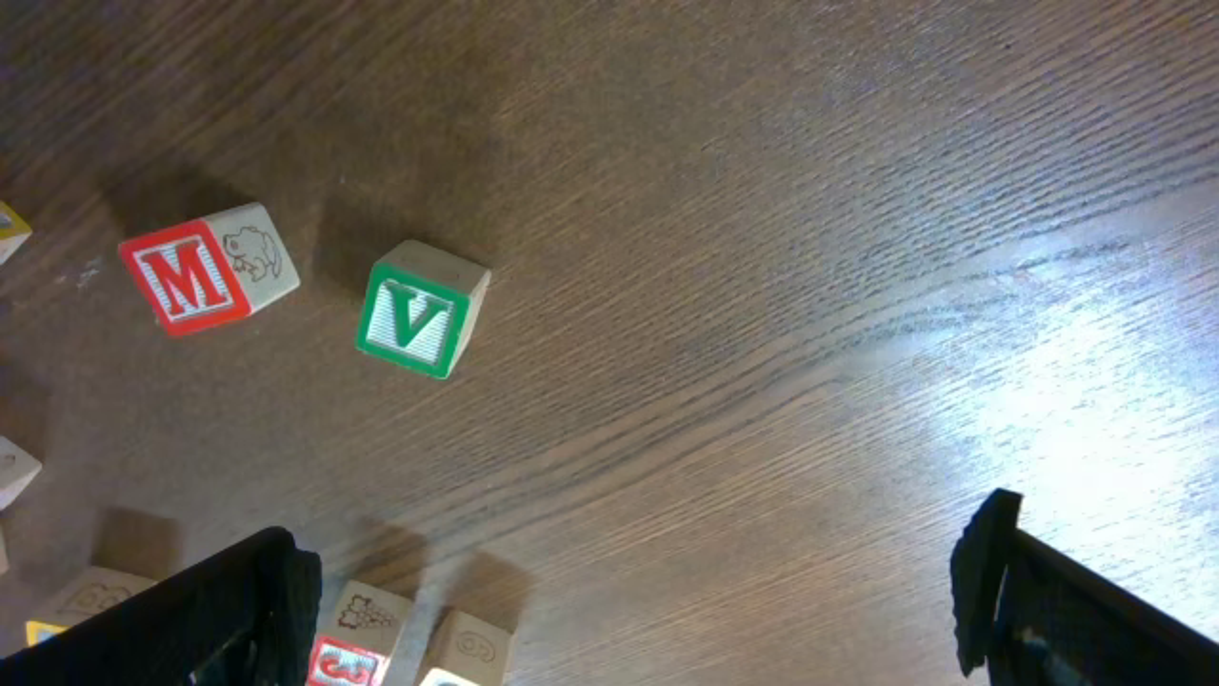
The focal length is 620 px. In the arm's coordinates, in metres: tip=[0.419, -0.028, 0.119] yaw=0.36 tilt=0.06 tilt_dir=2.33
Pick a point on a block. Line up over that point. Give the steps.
Block: pixel (210, 267)
Spot straight below the gripper: (614, 308)
Error right in the picture ~ -0.116 m
Error up in the picture ~ 0.022 m
Picture right, in the arm's axes = (cos(yaw), sin(yaw)) = (cos(0.36), sin(0.36)) = (0.936, 0.352)
Picture up, in the arm's axes = (-sin(yaw), cos(yaw)) = (-0.352, 0.936)
Move = error right * picture right + error up * picture up = -0.116 * (0.936, 0.352) + 0.022 * (-0.352, 0.936) = (-0.116, -0.020) m
New position = tip + move = (0.419, -0.028) + (-0.116, -0.020) = (0.303, -0.048) m
Length of the move = sqrt((-0.116)**2 + (-0.020)**2) = 0.118 m
Already lined up (within 0.02 m)? 0.118 >= 0.02, so no
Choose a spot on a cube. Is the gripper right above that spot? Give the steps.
Cube: pixel (362, 631)
Spot straight below the gripper: (614, 308)
Error right in the picture ~ -0.100 m
Error up in the picture ~ -0.131 m
Picture right, in the arm's axes = (cos(yaw), sin(yaw)) = (cos(0.36), sin(0.36)) = (0.936, 0.352)
Picture up, in the arm's axes = (-sin(yaw), cos(yaw)) = (-0.352, 0.936)
Move = error right * picture right + error up * picture up = -0.100 * (0.936, 0.352) + (-0.131) * (-0.352, 0.936) = (-0.047, -0.158) m
New position = tip + move = (0.419, -0.028) + (-0.047, -0.158) = (0.372, -0.186) m
Length of the move = sqrt((-0.047)**2 + (-0.158)**2) = 0.165 m
Lined up (within 0.02 m)? 0.165 >= 0.02, so no
